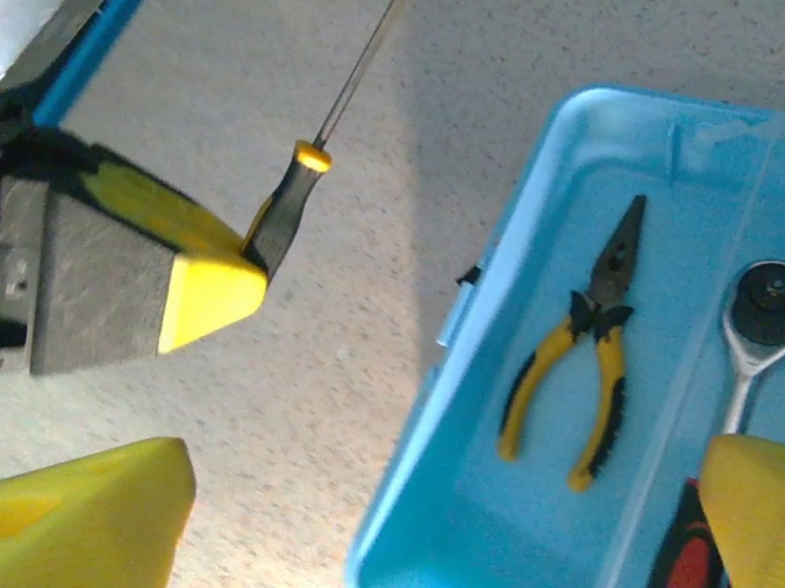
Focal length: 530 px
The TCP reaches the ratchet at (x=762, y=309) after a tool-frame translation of 4 inches right, 1 inch down and 4 inches forward.
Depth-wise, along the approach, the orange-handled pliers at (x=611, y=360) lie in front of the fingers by 6 inches.
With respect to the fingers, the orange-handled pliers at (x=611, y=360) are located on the right.
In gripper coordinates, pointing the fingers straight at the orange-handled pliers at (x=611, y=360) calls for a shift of 3 inches right and 4 inches down.
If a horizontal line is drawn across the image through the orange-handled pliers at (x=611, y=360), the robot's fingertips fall below it.
